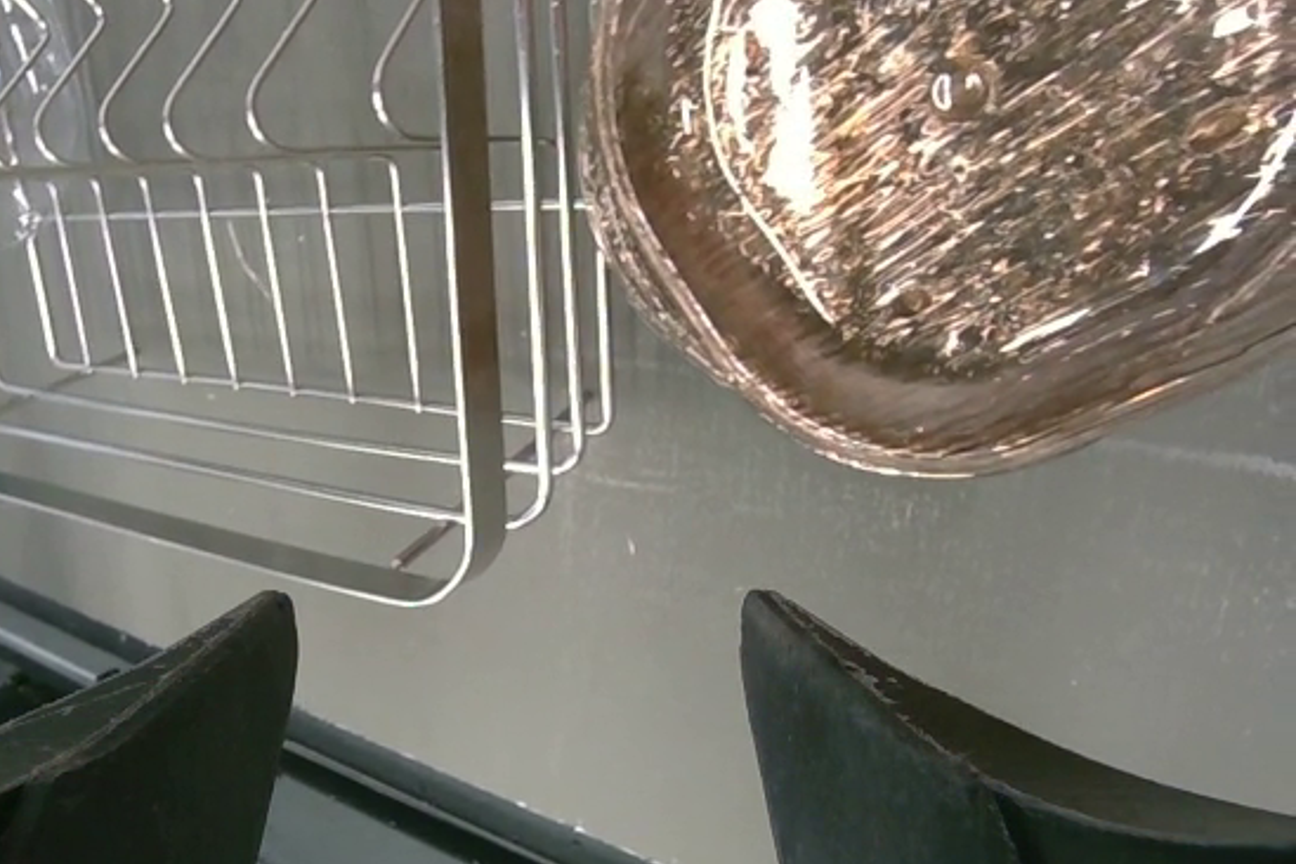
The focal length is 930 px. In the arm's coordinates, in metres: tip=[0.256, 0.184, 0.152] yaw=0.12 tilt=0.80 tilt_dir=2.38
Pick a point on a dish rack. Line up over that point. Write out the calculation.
Dish rack: at (265, 310)
Where the gripper would land: (793, 441)
Error right in the image ≈ -0.211 m
Error up in the image ≈ 0.024 m
Image right, in the arm's axes = (cos(yaw), sin(yaw)) = (cos(0.12), sin(0.12)) = (0.993, 0.120)
Image up, in the arm's axes = (-sin(yaw), cos(yaw)) = (-0.120, 0.993)
Move = error right * image right + error up * image up = -0.211 * (0.993, 0.120) + 0.024 * (-0.120, 0.993) = (-0.212, -0.001) m
New position = tip + move = (0.256, 0.184) + (-0.212, -0.001) = (0.044, 0.183) m
Length of the move = sqrt((-0.212)^2 + (-0.001)^2) = 0.212 m
Lined up to begin with (within 0.02 m)? 0.212 >= 0.02, so no
